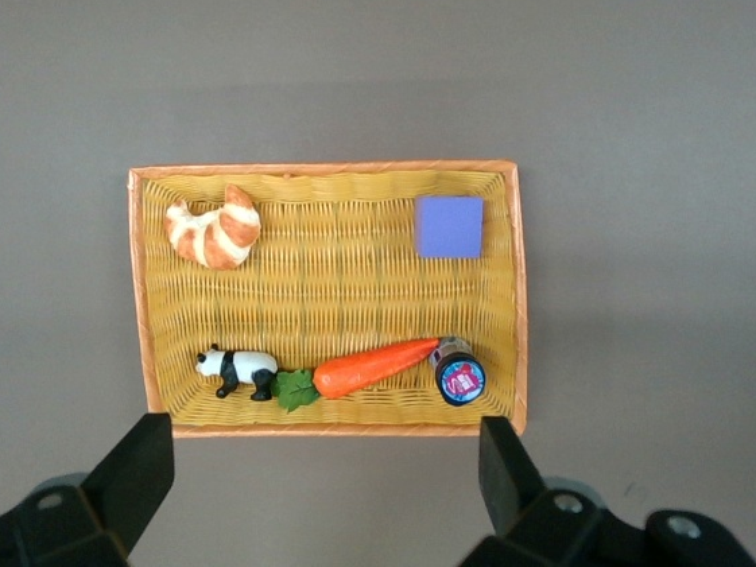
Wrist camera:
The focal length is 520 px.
- range to the basket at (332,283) from gripper tips: 426 mm
